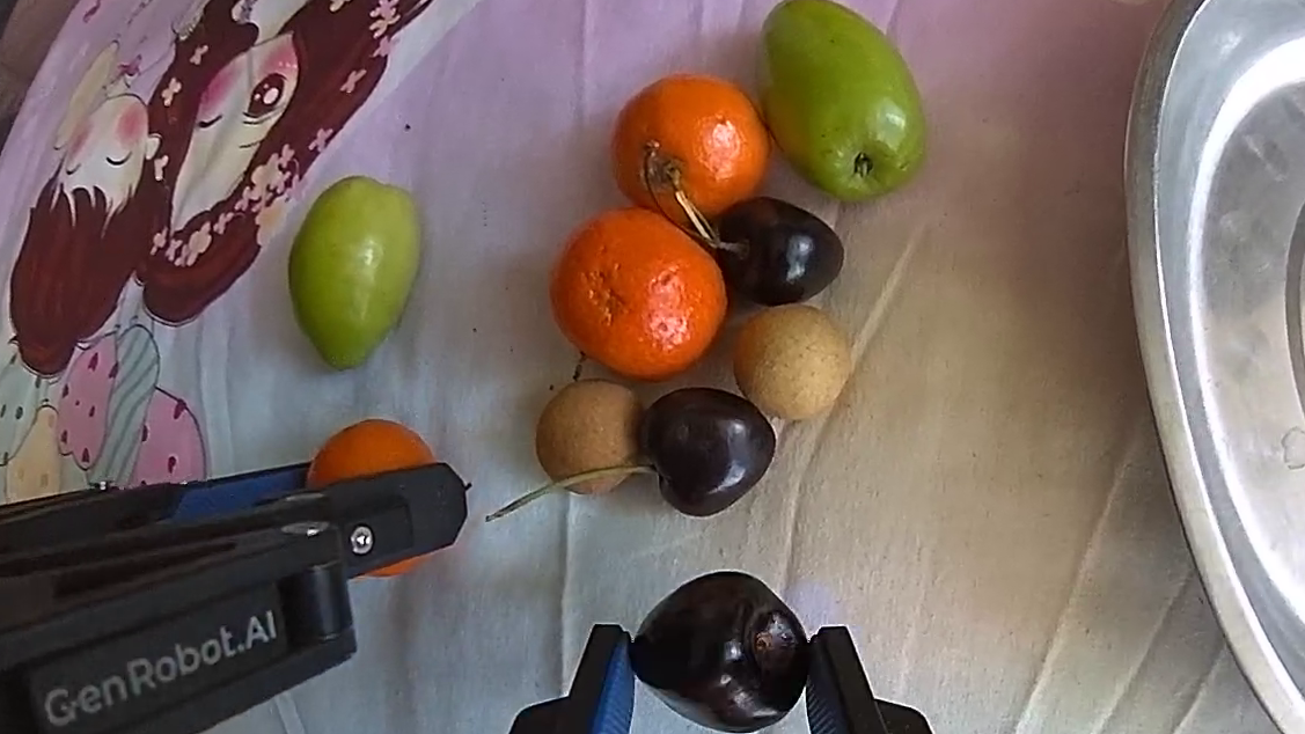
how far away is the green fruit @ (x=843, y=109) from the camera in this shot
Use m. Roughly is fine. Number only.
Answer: 0.14
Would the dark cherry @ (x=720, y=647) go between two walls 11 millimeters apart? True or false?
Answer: false
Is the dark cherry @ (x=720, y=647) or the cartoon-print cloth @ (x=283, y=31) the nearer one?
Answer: dark cherry
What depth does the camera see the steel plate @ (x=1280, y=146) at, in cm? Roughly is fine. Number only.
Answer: 14
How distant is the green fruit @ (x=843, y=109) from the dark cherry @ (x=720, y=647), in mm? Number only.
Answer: 114
